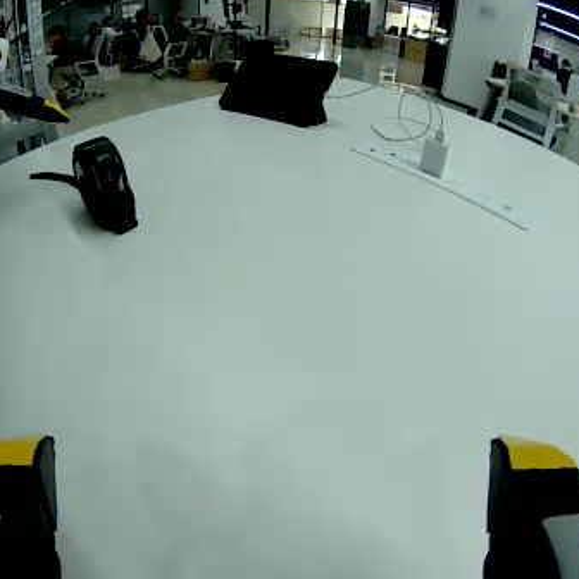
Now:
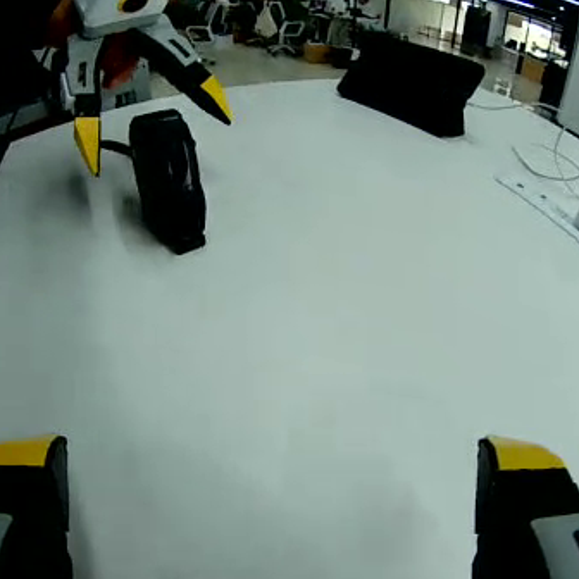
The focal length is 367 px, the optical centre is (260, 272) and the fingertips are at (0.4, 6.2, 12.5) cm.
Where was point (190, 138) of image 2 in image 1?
[118, 154]
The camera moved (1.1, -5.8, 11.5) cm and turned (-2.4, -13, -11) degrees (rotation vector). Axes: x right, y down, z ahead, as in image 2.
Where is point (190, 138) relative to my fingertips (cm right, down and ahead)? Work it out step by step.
Same point in image 1: (118, 154)
Lens distortion: too large to triangulate
Estimated depth ≈ 24.1 cm
Right of the camera ≈ -4.9 cm
Down from the camera ≈ -9.3 cm
From the fingertips = (right, down, depth) - fingertips = (-4.9, -9.3, 24.1) - (0.4, 6.2, 12.5) = (-5.3, -15.5, 11.6) cm
If I closed now, would that point be between the fingertips? no
